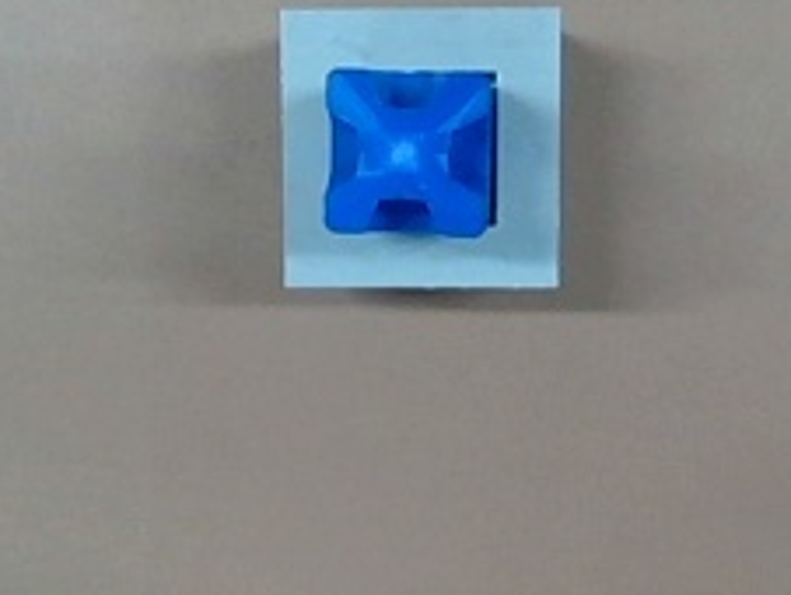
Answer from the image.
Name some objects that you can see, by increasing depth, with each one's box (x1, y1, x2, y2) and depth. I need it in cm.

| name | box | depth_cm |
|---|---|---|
| blue plastic object | [326, 70, 497, 238] | 42.3 |
| light blue square block | [280, 7, 560, 290] | 42.8 |

